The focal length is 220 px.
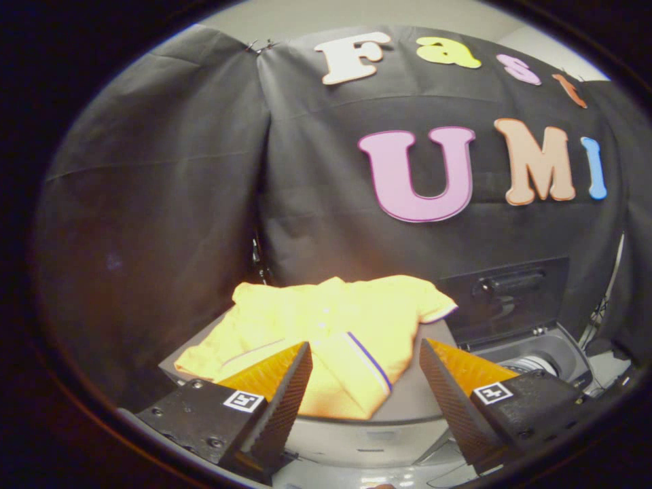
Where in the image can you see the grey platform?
(415, 400)

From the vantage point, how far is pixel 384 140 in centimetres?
53.2

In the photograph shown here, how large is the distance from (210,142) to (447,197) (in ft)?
2.093

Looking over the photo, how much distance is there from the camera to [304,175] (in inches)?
24.74

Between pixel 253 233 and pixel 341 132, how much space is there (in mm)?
425

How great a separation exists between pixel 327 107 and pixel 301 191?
0.313 metres

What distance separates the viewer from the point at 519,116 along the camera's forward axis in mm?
362

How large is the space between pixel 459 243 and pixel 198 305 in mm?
702

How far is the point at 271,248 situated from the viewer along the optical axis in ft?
2.265

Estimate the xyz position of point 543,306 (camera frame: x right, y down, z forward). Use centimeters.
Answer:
(50.2, 16.7, 31.2)

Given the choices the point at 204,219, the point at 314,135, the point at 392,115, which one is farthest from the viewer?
the point at 314,135

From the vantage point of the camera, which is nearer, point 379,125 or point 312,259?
point 379,125

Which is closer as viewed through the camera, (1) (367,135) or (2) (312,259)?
(1) (367,135)

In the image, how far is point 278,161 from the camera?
62.5 cm

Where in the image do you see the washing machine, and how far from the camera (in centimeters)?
[537,354], 27.6 centimeters

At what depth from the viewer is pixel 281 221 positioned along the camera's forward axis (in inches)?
26.54

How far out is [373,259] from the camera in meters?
0.648

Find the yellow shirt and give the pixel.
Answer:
(327, 333)

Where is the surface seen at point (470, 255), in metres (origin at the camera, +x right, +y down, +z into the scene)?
(0.420, 0.035, 0.554)

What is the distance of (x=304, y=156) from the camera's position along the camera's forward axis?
61.4cm
